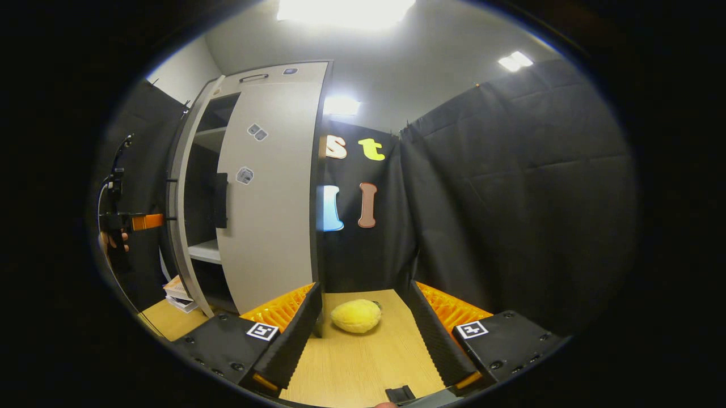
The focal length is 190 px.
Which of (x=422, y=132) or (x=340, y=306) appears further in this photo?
(x=422, y=132)

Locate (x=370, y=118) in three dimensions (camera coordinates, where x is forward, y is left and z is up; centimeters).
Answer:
(145.8, -6.3, 92.7)

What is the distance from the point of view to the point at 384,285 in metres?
1.139

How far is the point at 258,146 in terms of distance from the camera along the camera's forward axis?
37.8cm

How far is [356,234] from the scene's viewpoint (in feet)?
3.510

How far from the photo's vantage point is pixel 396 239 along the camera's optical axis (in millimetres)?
1201

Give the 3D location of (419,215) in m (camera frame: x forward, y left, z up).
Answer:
(1.141, -0.363, -0.056)

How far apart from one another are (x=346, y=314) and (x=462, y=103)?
132.5cm

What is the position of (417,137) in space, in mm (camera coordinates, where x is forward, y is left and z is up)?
(1188, -393, 579)

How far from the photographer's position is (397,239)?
1201mm

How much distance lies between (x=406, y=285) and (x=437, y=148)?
108.2 cm

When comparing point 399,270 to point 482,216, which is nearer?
point 482,216

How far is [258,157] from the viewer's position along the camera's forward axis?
0.381 meters

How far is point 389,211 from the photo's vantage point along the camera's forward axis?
1234 millimetres

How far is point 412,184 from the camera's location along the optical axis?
1.214 m

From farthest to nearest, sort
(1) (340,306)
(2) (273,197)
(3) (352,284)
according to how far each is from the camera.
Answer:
(3) (352,284)
(1) (340,306)
(2) (273,197)

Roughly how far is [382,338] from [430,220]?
80.6cm

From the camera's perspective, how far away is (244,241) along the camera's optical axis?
39.2cm

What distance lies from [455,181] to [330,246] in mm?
818

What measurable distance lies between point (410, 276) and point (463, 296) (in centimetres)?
44.7

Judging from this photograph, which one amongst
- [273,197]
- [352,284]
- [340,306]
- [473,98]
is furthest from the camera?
[352,284]

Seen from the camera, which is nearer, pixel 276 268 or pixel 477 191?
pixel 276 268

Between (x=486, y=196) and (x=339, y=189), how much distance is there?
79.4cm
